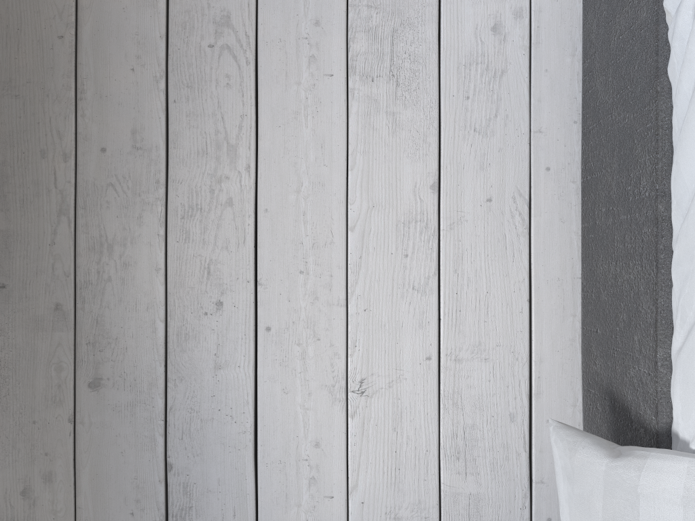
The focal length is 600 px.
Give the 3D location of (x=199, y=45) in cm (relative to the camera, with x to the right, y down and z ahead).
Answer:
(-28, -41, 115)

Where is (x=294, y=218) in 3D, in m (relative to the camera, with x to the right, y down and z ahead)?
(-0.10, -0.08, 1.14)

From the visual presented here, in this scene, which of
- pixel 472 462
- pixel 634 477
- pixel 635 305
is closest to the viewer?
pixel 634 477

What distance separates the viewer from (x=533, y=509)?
1143 mm

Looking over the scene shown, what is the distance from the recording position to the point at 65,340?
3.75 ft

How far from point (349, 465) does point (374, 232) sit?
44 centimetres

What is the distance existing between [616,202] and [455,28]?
0.45 meters

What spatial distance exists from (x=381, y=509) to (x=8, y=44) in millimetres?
1134

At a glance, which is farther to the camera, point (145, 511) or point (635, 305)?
point (145, 511)

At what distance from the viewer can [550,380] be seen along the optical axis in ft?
3.75

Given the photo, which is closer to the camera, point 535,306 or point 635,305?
point 635,305

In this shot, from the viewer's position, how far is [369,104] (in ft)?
3.76

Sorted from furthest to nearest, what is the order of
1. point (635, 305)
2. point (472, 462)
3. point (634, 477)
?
point (472, 462), point (635, 305), point (634, 477)

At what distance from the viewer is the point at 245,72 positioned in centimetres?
115

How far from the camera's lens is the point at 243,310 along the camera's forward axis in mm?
1144

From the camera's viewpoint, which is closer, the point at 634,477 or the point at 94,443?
the point at 634,477

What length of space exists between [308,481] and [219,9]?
0.91 metres

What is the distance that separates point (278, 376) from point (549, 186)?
0.63 meters

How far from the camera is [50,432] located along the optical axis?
3.75ft

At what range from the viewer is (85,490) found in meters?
1.14

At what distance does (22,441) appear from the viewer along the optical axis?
3.75 feet

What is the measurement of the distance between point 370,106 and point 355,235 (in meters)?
0.25

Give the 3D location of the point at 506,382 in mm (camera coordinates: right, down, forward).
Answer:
(302, 235, 1143)
